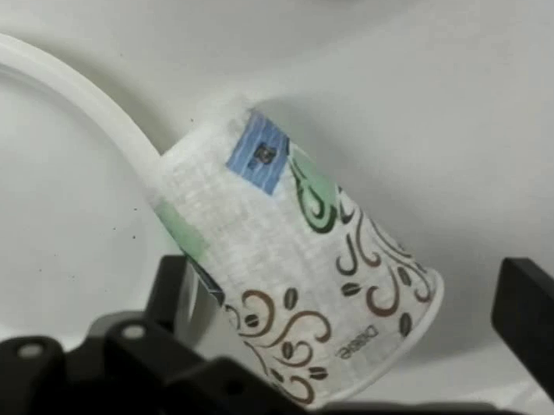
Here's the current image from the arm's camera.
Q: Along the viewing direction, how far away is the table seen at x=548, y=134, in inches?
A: Approx. 9 in
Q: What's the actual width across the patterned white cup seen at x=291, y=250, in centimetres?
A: Approx. 7 cm
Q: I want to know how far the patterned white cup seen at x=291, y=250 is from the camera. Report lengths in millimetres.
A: Approx. 208 mm
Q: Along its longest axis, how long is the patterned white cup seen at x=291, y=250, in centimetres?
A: Approx. 11 cm
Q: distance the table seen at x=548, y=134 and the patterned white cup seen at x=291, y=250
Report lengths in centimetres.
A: Approx. 12 cm
